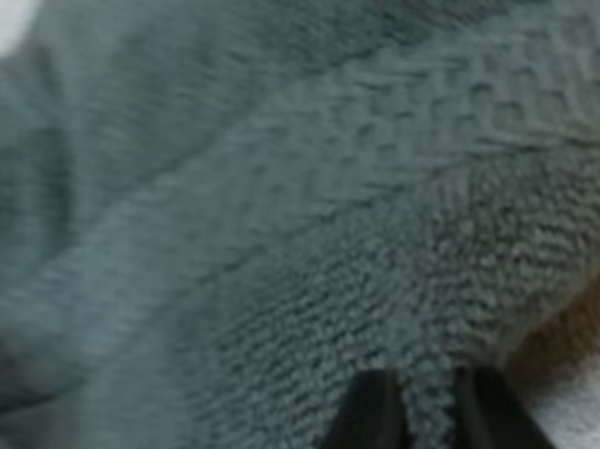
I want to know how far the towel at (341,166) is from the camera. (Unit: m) about 0.13 m
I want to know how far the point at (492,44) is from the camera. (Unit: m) about 0.12 m
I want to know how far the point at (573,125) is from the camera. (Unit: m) about 0.12 m
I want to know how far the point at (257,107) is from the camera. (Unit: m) about 0.14 m
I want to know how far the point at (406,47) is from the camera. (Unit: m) about 0.13 m
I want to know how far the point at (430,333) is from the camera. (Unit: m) about 0.11 m
